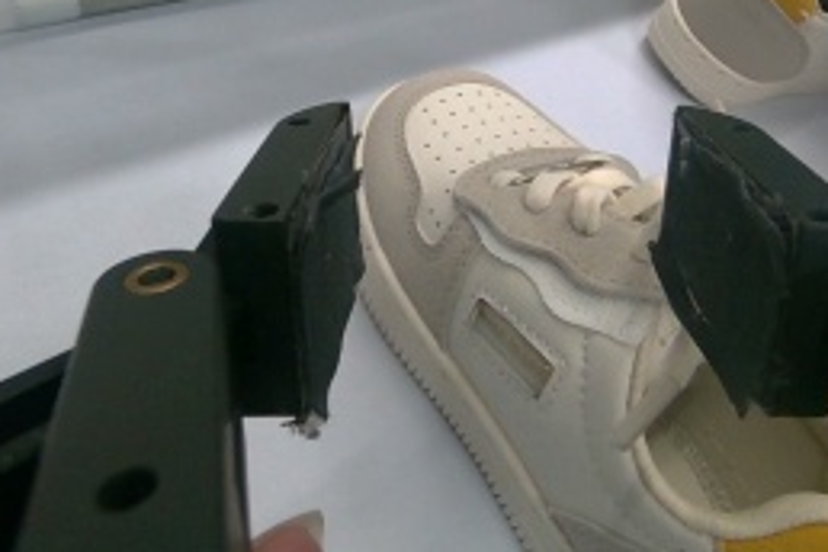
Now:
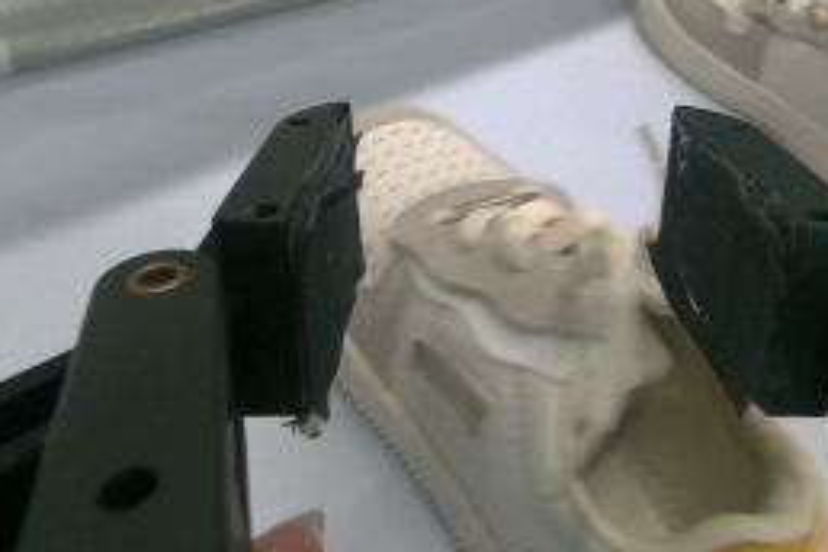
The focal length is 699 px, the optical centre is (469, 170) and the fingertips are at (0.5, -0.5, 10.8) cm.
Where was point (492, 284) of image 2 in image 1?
[563, 246]
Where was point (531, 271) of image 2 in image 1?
[603, 235]
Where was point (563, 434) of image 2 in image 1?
[634, 399]
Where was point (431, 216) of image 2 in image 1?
[498, 178]
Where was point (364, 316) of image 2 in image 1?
[422, 273]
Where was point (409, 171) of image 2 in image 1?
[472, 133]
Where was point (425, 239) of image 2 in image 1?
[492, 199]
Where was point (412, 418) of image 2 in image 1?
[467, 381]
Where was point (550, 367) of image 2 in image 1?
[622, 331]
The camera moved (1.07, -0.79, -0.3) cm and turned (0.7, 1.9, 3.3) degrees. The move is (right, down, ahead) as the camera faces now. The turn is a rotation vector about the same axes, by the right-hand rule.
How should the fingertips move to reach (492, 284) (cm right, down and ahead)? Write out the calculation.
Same point in image 1: (563, 246)
Lens distortion: small
With the camera's turn undone = (563, 246) rotated by (-0.7, -1.9, -3.3) degrees = (544, 249)
Disparity in x = 544 - 492 = 52 px
Pixels from centre = 544 - 469 = 75 px
Depth = (focal length × move right - pixels from centre × move ahead) / disparity = (699 × 1.07 - 75 × (-0.3)) / 52 = (747.93 - (-22.5)) / 52 = 770.43 / 52 = 14.8 cm
Right of the camera = (x - centre x) × depth / focal length = (492 - 469) × 14.8 / 699 = 0.5 cm
Down from the camera = (y - centre y) × depth / focal length = (284 - 170) × 14.8 / 699 = 2.4 cm
Offset = (right, down, depth) - fingertips = (0.5, 2.4, 14.8) - (0.5, -0.5, 10.8) = (0.0, 2.9, 4.0) cm
Would closing now pinch that exact spot? no
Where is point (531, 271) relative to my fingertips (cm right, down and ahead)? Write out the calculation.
Same point in image 1: (603, 235)
Lens distortion: small
With the camera's turn undone = (603, 235) rotated by (-0.7, -1.9, -3.3) degrees = (583, 236)
Disparity in x = 583 - 531 = 52 px
Pixels from centre = 583 - 469 = 114 px
Depth = (focal length × move right - pixels from centre × move ahead) / disparity = (699 × 1.07 - 114 × (-0.3)) / 52 = (747.93 - (-34.2)) / 52 = 782.13 / 52 = 15.0 cm
Right of the camera = (x - centre x) × depth / focal length = (531 - 469) × 15.0 / 699 = 1.3 cm
Down from the camera = (y - centre y) × depth / focal length = (271 - 170) × 15.0 / 699 = 2.2 cm
Offset = (right, down, depth) - fingertips = (1.3, 2.2, 15.0) - (0.5, -0.5, 10.8) = (0.8, 2.7, 4.2) cm
Would closing now pinch that exact spot? no
